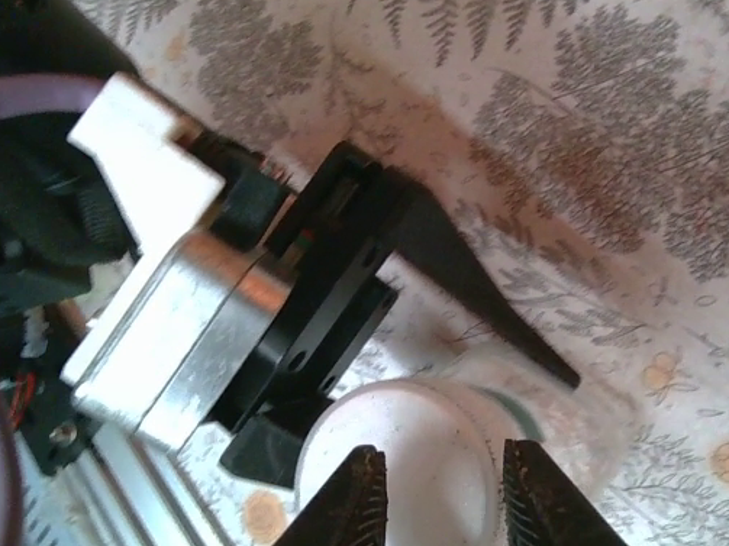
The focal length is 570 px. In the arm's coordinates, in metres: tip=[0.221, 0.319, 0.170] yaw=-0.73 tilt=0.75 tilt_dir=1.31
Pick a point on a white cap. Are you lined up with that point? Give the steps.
White cap: at (406, 510)
Going straight down, the gripper lands at: (447, 470)
Error right in the picture ≈ -0.006 m
Error up in the picture ≈ -0.005 m
Picture right, in the arm's axes = (cos(yaw), sin(yaw)) = (cos(-0.73), sin(-0.73)) = (0.745, -0.667)
Picture up, in the arm's axes = (-sin(yaw), cos(yaw)) = (0.667, 0.745)
Move = error right × picture right + error up × picture up = -0.006 × (0.745, -0.667) + (-0.005) × (0.667, 0.745) = (-0.008, 0.000) m
New position = tip + move = (0.221, 0.319) + (-0.008, 0.000) = (0.213, 0.319) m
Length of the move = √((-0.008)² + 0.000²) = 0.008 m
Lined up (within 0.02 m)? 0.008 < 0.02, so yes
